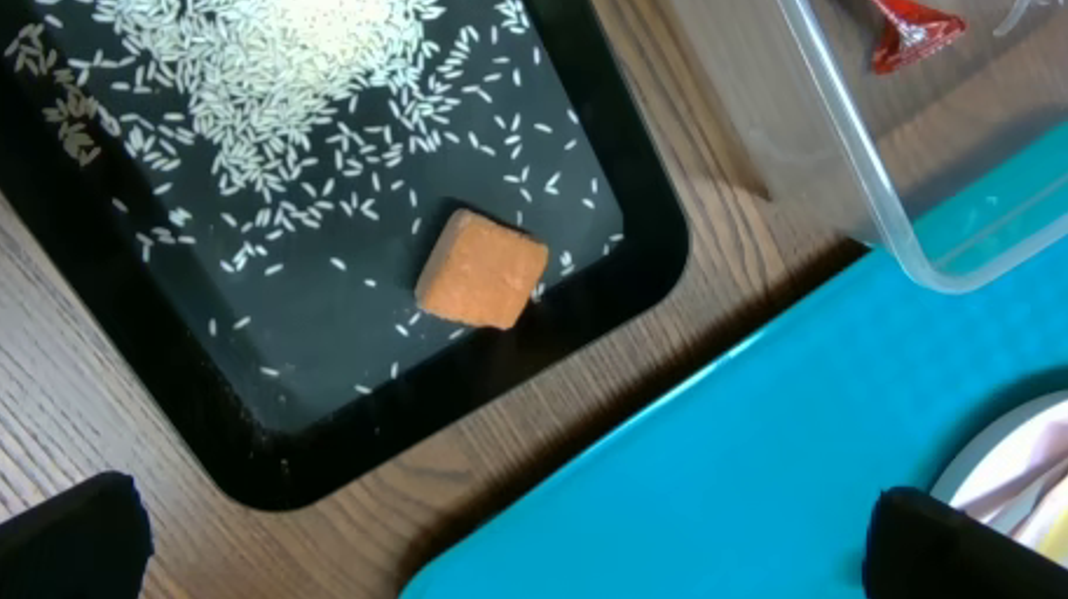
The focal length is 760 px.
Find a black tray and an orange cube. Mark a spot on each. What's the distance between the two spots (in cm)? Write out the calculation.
Black tray: at (300, 394), depth ≈ 29.3 cm
Orange cube: at (488, 263), depth ≈ 27.4 cm
Offset in the image plane ≈ 8.9 cm
Depth offset = 29.3 - 27.4 = 1.9 cm
Straight-line distance = √(offset in the image plane² + depth offset²) = √(8.9² + 1.9²) = 9.1 cm
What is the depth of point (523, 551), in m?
0.330
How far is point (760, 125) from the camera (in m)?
0.288
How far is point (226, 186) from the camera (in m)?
0.270
